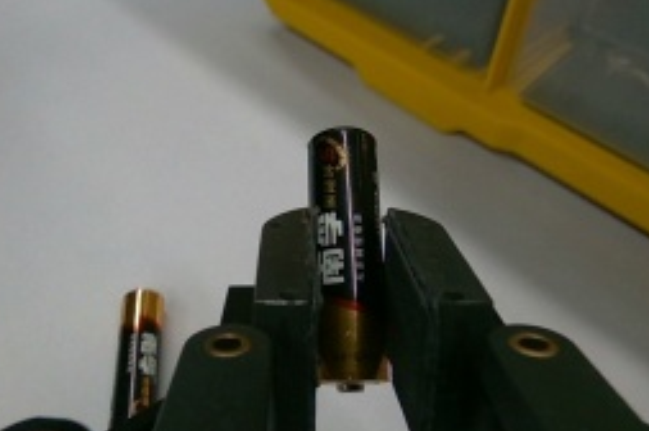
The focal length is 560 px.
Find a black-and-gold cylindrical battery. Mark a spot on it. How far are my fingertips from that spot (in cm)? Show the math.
Where the fingertips would meet: at (345, 255), depth ≈ 11.2 cm
Black-and-gold cylindrical battery: at (342, 147), depth ≈ 9.2 cm
Ahead = object depth - fingertip depth = 9.2 - 11.2 = -2.0 cm
Right of the fingertips ≈ -0.2 cm
Down from the fingertips ≈ -1.9 cm
Distance = sqrt(ahead^2 + right^2 + down^2) = sqrt((-2.0)^2 + (-0.2)^2 + (-1.9)^2) = 2.8 cm
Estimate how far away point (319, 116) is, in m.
0.259
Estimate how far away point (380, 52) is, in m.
0.249
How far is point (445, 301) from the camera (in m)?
0.070
